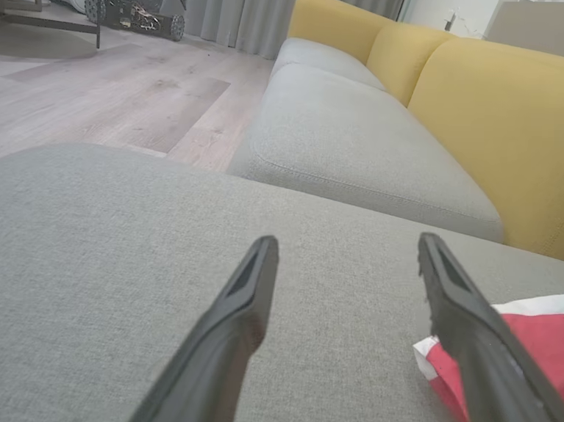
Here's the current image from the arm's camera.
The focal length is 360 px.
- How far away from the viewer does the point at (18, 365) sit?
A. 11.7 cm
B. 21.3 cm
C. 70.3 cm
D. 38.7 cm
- B. 21.3 cm
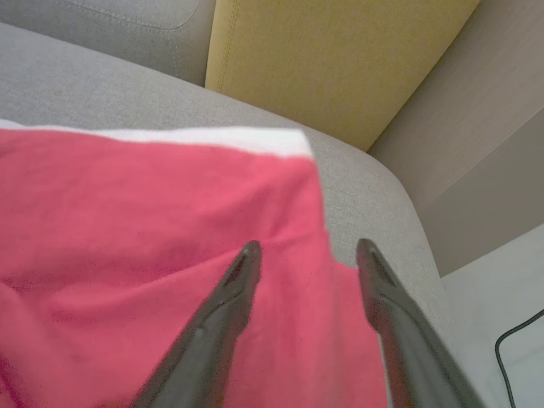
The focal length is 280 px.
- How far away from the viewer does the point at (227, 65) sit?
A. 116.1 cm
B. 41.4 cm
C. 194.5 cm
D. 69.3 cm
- B. 41.4 cm
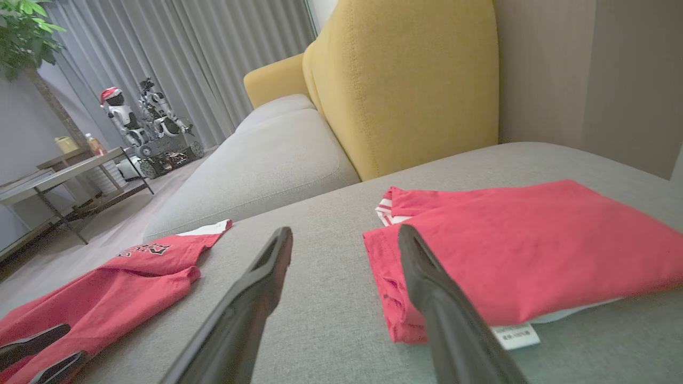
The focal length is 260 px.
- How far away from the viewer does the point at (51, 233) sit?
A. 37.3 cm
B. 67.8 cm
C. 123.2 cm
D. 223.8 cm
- D. 223.8 cm
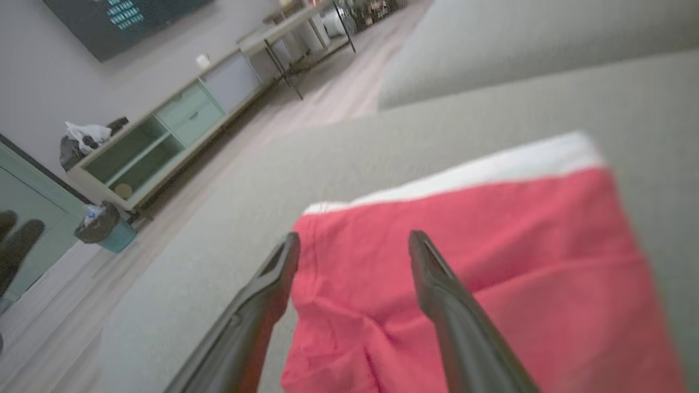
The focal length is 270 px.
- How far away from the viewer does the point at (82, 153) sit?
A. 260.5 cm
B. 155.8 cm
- B. 155.8 cm
